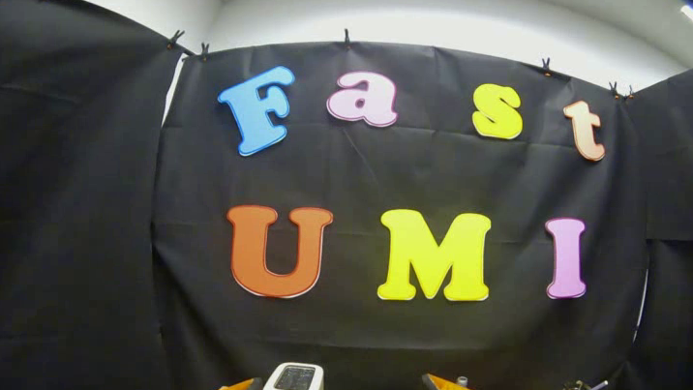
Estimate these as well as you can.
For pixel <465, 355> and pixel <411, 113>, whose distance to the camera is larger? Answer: Pixel <411, 113> lies farther out.
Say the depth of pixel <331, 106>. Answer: Roughly 99.4 cm.
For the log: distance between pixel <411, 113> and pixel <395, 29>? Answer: Roughly 49.4 cm in a straight line.
